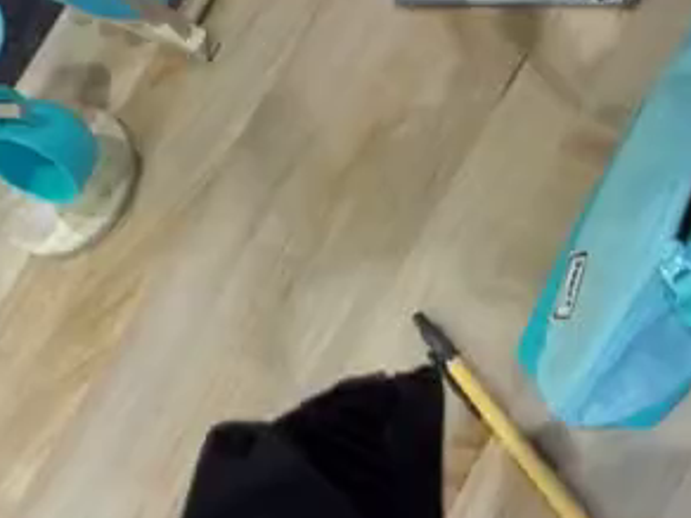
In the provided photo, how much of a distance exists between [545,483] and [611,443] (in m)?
0.039

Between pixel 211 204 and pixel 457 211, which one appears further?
pixel 211 204

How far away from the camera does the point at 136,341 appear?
0.529 metres

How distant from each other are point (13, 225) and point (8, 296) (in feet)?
0.147

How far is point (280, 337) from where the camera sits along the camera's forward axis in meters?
0.493

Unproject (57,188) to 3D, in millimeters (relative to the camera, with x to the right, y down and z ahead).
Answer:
(-163, -40, 523)

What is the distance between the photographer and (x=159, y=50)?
58.6cm

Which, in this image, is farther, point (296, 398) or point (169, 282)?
point (169, 282)

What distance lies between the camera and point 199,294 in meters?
0.522

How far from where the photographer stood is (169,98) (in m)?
0.572

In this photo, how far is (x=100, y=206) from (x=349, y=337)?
0.185 metres

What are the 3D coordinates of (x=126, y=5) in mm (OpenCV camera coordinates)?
(-131, -153, 558)

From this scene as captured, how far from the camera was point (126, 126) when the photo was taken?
0.578 meters

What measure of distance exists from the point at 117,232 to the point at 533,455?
0.296 metres

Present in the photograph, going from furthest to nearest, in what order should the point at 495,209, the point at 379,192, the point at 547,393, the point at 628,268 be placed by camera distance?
the point at 379,192, the point at 495,209, the point at 547,393, the point at 628,268

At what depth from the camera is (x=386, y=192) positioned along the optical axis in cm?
49.4

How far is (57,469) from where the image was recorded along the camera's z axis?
52.3 centimetres

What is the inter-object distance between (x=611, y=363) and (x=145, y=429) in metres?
0.285

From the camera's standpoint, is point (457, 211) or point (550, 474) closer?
point (550, 474)

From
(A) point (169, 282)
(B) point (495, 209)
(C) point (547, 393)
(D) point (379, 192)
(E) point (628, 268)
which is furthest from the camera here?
(A) point (169, 282)

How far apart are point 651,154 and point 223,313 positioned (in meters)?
0.263

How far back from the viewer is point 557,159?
0.461 meters

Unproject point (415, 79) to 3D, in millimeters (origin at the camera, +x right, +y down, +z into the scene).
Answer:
(42, -104, 509)
